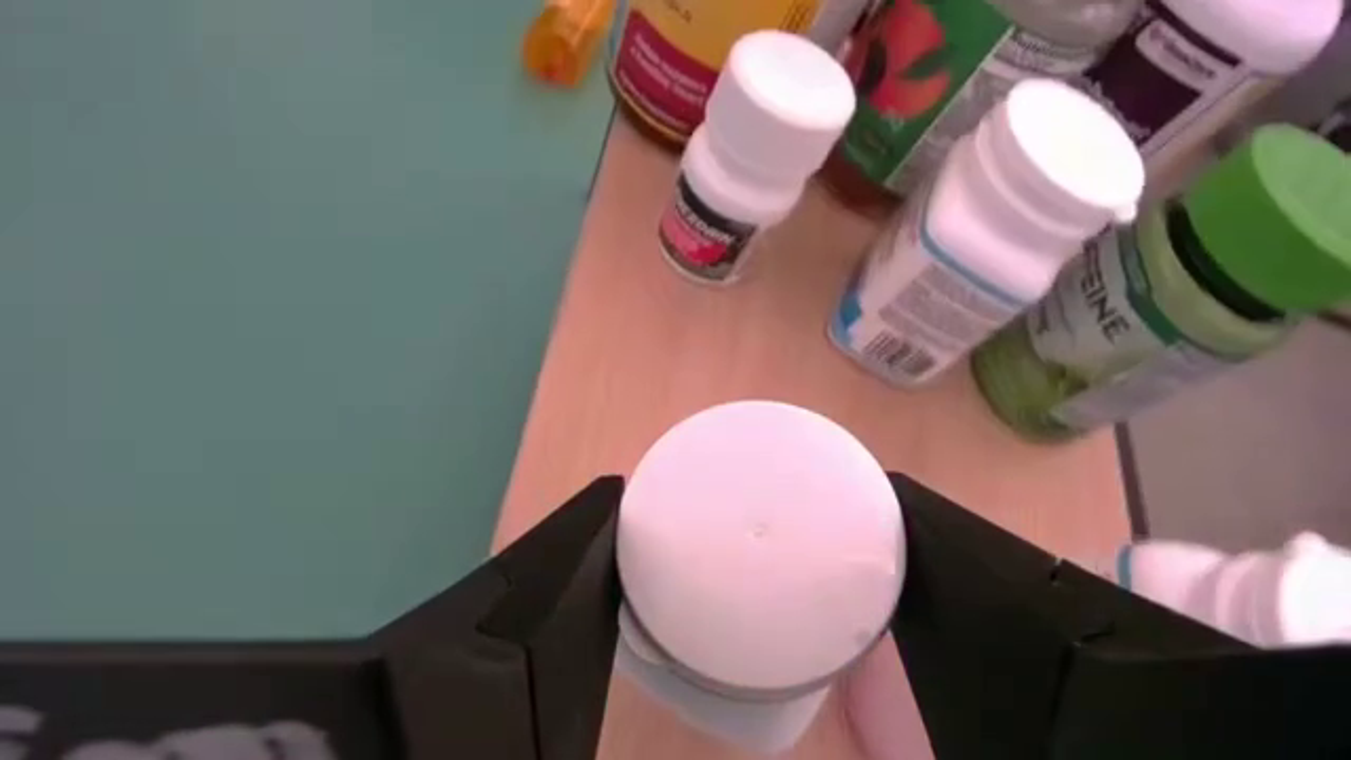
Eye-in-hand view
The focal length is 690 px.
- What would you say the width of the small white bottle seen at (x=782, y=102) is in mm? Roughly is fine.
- roughly 33 mm
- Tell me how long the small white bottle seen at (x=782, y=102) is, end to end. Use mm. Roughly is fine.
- roughly 72 mm
